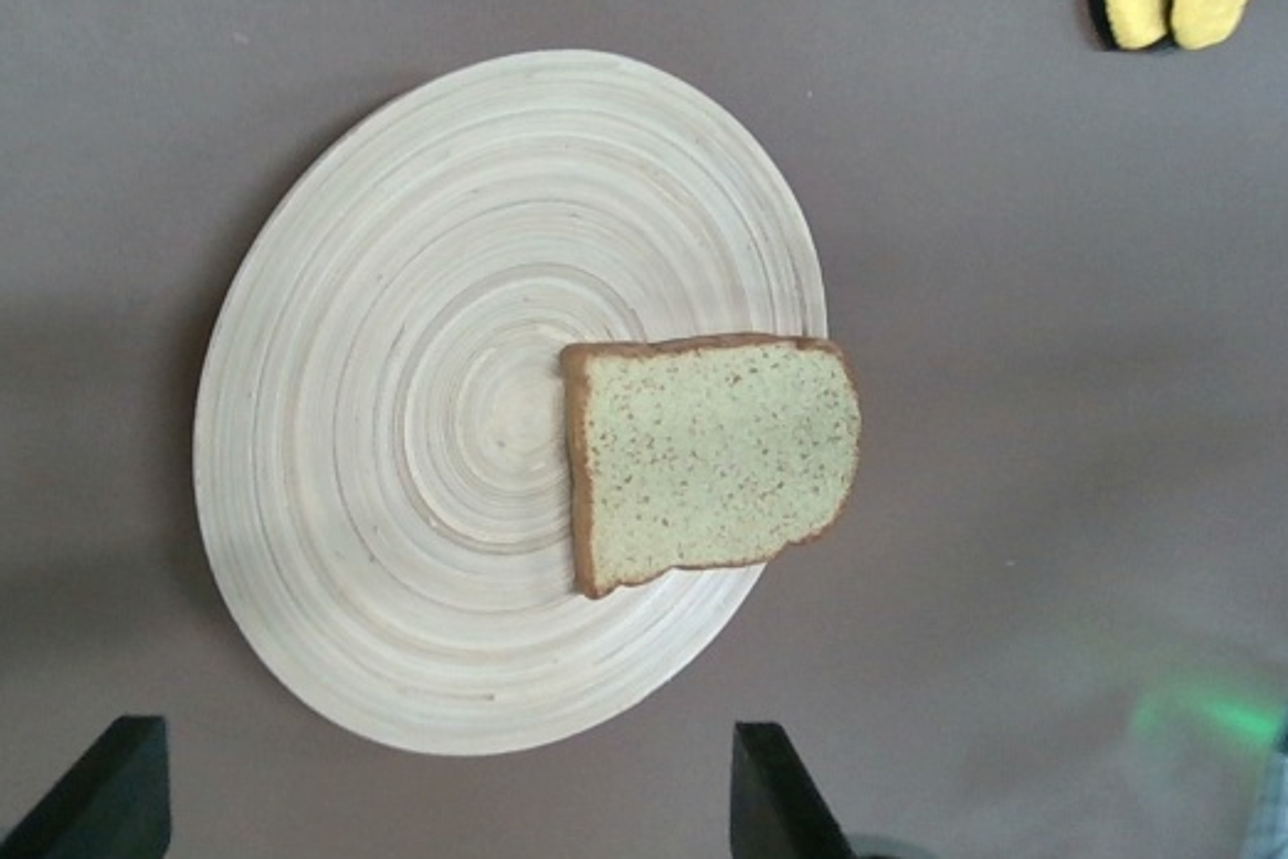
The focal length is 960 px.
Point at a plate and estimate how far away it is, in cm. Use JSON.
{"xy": [541, 201], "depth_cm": 39.5}
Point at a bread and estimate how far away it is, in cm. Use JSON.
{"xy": [711, 448], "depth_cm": 44.0}
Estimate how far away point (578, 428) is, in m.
0.42
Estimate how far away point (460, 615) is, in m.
0.42
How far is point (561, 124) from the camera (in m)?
0.38
